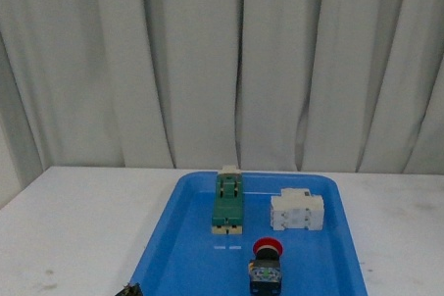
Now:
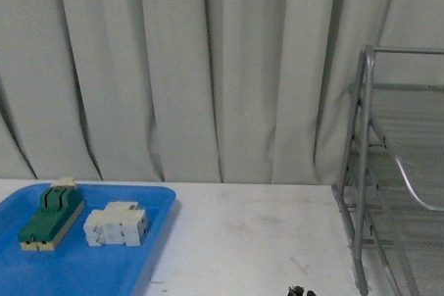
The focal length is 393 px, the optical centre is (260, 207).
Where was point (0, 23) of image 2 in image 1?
[12, 16]
